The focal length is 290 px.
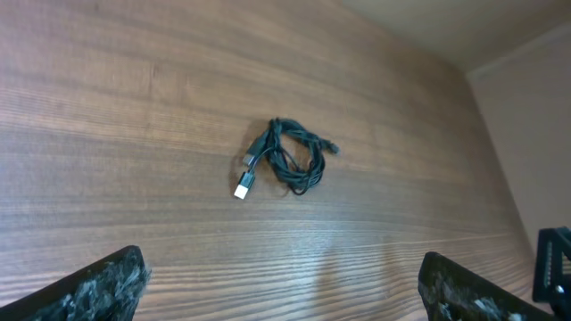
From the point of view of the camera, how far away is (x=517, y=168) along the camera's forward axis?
813mm

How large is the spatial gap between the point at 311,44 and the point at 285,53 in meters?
0.075

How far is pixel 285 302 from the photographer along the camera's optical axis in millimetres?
323

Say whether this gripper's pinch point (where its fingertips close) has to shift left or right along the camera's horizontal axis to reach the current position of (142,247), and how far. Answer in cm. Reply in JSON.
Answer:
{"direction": "left", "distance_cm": 13.0}

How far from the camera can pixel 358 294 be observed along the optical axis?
386 mm

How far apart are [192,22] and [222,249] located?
0.291 meters

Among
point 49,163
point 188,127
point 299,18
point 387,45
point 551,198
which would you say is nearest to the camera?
point 49,163

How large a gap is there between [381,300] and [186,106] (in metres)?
0.368

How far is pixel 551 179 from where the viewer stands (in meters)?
0.751

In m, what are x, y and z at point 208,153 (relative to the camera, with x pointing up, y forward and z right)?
(0.009, 0.330, -0.089)

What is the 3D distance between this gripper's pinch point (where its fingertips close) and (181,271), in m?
0.217

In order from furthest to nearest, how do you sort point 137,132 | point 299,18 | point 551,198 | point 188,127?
point 551,198
point 299,18
point 188,127
point 137,132

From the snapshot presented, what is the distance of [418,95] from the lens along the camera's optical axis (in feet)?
2.252

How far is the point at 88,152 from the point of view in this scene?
0.865ft

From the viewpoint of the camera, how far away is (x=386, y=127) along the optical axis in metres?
0.561

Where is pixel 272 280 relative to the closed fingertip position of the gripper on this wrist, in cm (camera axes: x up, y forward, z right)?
(-10.0, 22.8, -1.4)

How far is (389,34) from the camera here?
2.316 feet

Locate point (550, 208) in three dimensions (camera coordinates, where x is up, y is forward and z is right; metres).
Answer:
(-0.123, 0.748, 0.692)

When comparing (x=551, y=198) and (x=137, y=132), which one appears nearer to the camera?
(x=137, y=132)

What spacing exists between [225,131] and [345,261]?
0.235m

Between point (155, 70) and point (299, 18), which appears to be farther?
point (299, 18)

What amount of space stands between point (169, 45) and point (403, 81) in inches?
20.57

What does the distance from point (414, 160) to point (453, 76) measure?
0.459m

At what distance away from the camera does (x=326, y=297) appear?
35.6cm

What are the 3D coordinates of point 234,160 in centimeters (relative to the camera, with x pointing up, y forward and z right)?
(0.2, 34.7, -6.2)

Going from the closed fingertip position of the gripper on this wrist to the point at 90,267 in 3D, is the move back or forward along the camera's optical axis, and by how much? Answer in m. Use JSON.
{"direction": "back", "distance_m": 0.021}

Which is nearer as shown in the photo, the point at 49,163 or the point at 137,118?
the point at 49,163
